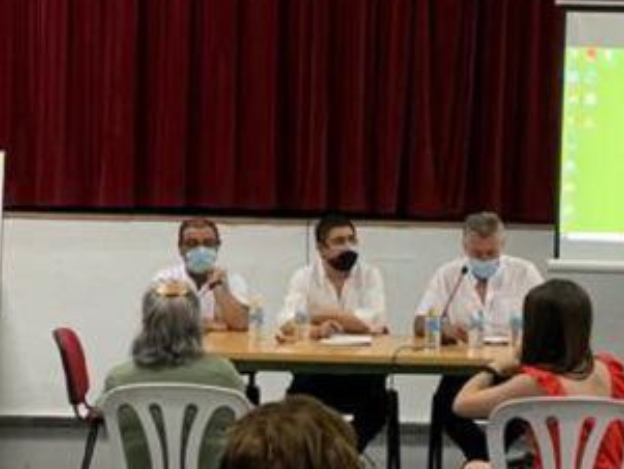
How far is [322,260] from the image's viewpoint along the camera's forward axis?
9.05 metres

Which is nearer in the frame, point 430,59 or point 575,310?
point 575,310

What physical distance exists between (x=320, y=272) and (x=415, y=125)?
223cm

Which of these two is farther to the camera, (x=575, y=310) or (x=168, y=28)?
(x=168, y=28)

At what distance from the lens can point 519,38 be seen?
1115 centimetres

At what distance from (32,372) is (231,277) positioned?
6.75 feet

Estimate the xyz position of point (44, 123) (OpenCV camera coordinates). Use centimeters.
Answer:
(-127, -53, 1107)

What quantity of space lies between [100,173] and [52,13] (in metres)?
0.79

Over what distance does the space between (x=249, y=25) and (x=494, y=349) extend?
11.3 feet

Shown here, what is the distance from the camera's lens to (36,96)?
1106 cm

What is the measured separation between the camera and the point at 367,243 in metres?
10.8

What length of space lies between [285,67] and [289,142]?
0.36 meters

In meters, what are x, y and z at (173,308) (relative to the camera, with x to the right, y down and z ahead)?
(-0.39, 0.20, 6.47)

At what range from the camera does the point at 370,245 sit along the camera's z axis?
1083 centimetres

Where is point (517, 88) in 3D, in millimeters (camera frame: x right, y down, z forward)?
(983, -700, 11174)

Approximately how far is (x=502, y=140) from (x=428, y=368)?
11.4 feet

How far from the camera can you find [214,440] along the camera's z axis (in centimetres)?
616

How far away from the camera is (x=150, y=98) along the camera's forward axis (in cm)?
1115

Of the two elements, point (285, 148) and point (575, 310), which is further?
point (285, 148)

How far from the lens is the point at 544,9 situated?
36.5 feet

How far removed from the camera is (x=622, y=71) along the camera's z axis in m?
9.96
